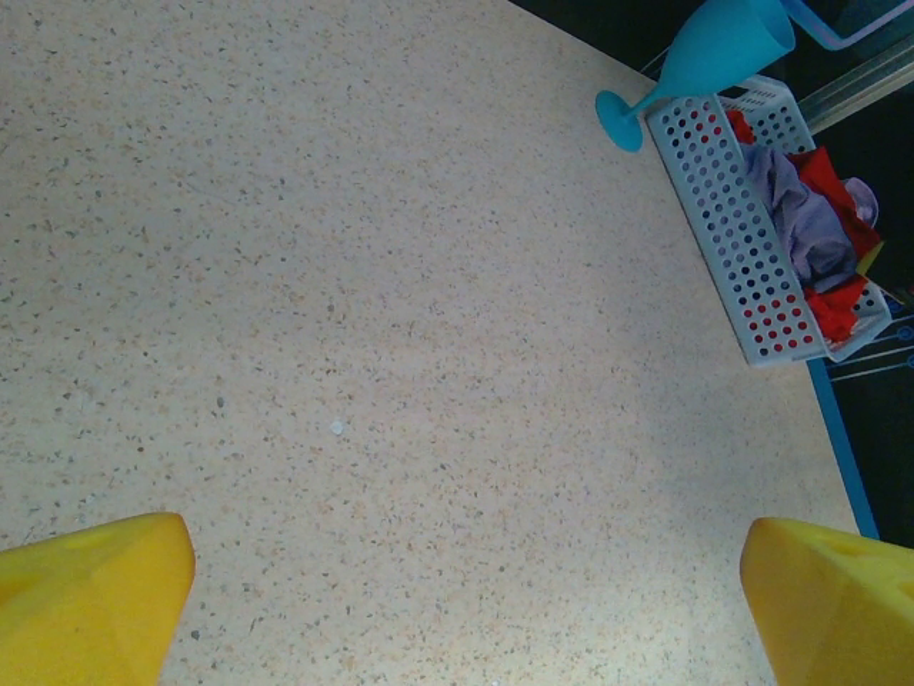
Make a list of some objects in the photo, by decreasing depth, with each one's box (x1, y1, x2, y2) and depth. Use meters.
purple cloth: [843, 177, 878, 227]; 0.666 m
white plastic basket: [647, 77, 891, 366]; 0.584 m
red cloth: [788, 147, 881, 343]; 0.562 m
purple cloth: [741, 144, 857, 293]; 0.549 m

